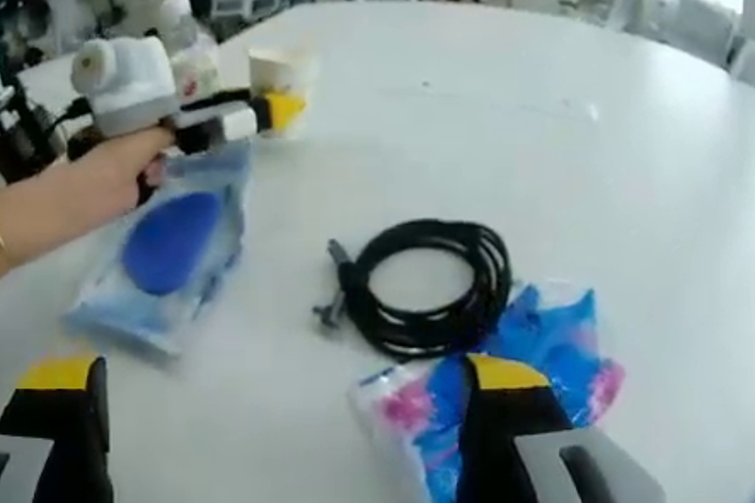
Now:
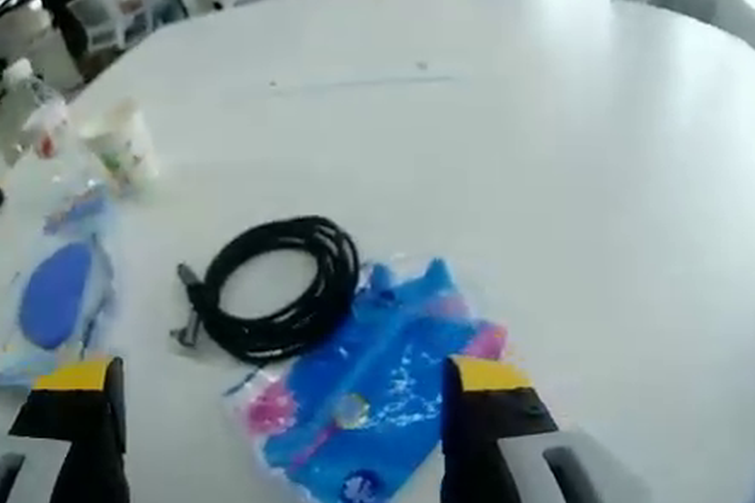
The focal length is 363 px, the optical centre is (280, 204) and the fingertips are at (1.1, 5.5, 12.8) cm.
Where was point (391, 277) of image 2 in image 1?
[539, 300]
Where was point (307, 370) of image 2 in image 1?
[449, 376]
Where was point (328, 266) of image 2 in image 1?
[489, 278]
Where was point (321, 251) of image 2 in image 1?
[482, 262]
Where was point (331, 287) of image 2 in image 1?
[483, 298]
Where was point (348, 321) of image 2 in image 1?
[493, 335]
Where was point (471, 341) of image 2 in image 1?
[597, 377]
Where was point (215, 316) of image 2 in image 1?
[364, 301]
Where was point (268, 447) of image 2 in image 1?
[399, 447]
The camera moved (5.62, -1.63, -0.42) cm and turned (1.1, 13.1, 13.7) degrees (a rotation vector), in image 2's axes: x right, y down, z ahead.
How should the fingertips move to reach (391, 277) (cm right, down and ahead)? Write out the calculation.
In image 1: (539, 300)
Lens distortion: too large to triangulate
Estimated depth ≈ 20.3 cm
Right of the camera ≈ 6.5 cm
Down from the camera ≈ 4.3 cm
Offset = (right, down, depth) − fingertips = (6.5, 4.3, 20.3) − (1.1, 5.5, 12.8) = (5.4, -1.2, 7.5) cm
Would the fingertips close on that exact spot? no
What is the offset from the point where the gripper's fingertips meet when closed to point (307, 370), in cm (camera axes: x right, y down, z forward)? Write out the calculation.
In image 1: (449, 376)
Lens distortion: too large to triangulate
Estimated depth ≈ 18.2 cm
Right of the camera ≈ 1.5 cm
Down from the camera ≈ 9.1 cm
Offset = (right, down, depth) − fingertips = (1.5, 9.1, 18.2) − (1.1, 5.5, 12.8) = (0.4, 3.6, 5.4) cm
Would the fingertips close on that exact spot? no
